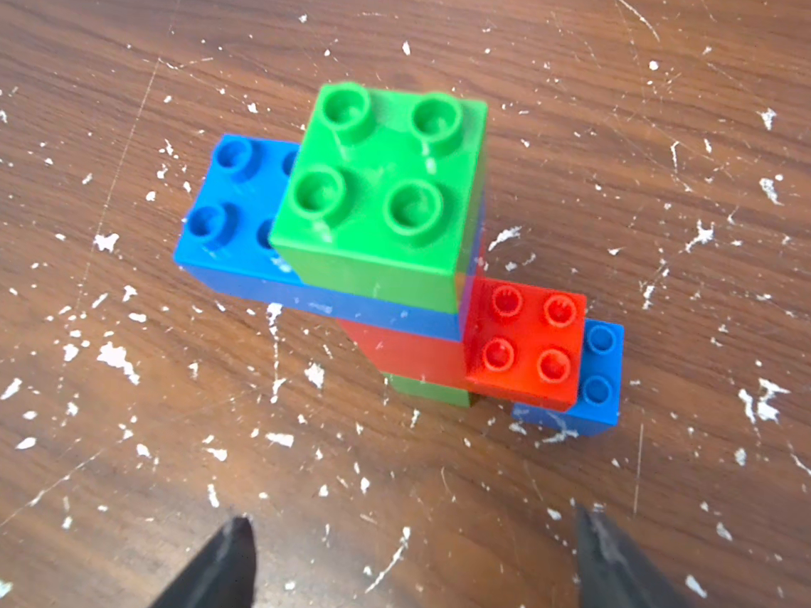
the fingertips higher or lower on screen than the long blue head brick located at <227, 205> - lower
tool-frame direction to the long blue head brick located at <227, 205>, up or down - up
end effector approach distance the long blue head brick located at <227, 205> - 3.6 cm
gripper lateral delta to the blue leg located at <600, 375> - 6.3 cm to the right
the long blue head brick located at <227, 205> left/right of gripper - left
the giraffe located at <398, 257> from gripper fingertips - 5.7 cm
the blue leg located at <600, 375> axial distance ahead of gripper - 6.1 cm
